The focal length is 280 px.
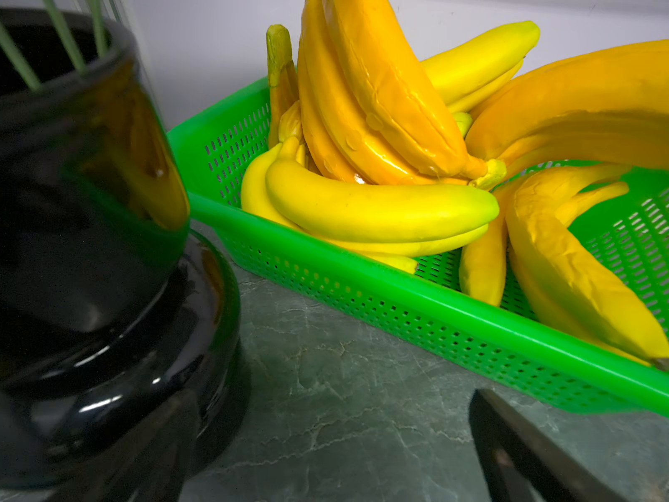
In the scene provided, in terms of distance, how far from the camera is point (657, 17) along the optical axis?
33.6cm

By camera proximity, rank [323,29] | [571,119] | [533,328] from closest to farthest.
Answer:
[533,328], [323,29], [571,119]

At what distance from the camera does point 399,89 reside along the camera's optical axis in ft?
0.48

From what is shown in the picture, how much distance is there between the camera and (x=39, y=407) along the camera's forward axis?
0.09 meters

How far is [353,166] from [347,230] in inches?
1.83

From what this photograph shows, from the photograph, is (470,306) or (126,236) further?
(470,306)

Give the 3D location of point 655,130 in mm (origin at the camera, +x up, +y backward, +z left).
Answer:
(71, -180, -200)

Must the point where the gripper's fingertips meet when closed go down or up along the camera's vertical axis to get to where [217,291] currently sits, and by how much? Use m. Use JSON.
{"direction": "up", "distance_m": 0.032}

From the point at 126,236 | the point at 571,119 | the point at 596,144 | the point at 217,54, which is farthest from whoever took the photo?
the point at 217,54

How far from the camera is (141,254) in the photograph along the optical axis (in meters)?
0.08

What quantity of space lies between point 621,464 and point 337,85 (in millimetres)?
277

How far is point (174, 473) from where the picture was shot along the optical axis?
0.277 feet

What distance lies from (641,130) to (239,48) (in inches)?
15.77

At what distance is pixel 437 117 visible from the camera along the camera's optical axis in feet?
0.50

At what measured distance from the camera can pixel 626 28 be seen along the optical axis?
0.34 m

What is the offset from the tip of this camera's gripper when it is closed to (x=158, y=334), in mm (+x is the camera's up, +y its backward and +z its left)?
(19, -12, 66)

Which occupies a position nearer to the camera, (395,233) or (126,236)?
(126,236)

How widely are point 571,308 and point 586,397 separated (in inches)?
1.71

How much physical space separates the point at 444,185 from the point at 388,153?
0.04 m

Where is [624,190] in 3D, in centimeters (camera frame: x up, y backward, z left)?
(5.0, -25.1, -25.2)

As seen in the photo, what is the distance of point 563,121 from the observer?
0.652ft

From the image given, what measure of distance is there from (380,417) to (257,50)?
0.40 metres

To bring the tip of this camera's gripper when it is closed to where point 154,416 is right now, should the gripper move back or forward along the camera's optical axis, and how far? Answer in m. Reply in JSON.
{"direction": "back", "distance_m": 0.018}

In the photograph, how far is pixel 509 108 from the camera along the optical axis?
0.684 ft

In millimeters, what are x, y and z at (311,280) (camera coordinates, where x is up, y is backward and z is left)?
(-19, -191, 16)

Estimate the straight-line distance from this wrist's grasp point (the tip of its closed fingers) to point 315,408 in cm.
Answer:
9.9

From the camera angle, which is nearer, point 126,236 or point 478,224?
point 126,236
